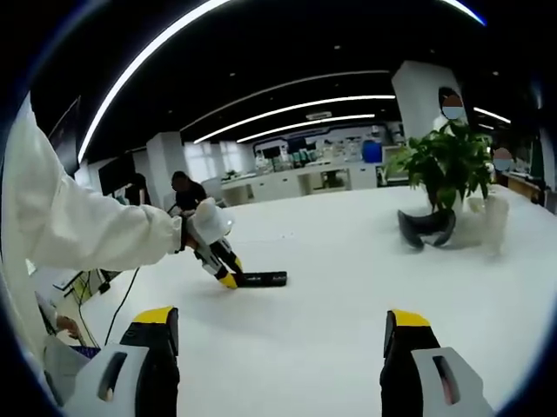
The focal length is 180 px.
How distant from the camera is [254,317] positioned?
0.306 metres

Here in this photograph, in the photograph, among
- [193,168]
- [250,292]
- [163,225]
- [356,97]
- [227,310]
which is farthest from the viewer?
[193,168]

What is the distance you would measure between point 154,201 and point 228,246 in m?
4.130

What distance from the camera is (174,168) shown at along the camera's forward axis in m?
3.338

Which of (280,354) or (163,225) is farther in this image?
(163,225)

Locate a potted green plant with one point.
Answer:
(446, 161)

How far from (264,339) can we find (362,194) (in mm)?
894

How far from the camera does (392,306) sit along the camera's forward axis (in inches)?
9.83

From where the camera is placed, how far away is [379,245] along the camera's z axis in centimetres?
43.6

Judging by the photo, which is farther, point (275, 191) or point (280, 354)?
point (275, 191)

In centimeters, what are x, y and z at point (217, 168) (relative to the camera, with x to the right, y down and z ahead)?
(-161.8, -145.7, 440.2)

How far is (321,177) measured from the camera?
3.629 metres

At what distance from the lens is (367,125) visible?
3.752 m

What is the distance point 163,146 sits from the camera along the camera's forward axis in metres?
3.029

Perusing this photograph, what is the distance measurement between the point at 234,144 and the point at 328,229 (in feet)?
14.774

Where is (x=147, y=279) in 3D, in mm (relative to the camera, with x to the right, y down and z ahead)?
(-465, 194, 503)

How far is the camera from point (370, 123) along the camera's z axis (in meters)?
3.689

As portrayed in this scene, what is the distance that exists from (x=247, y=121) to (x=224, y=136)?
75.4 cm
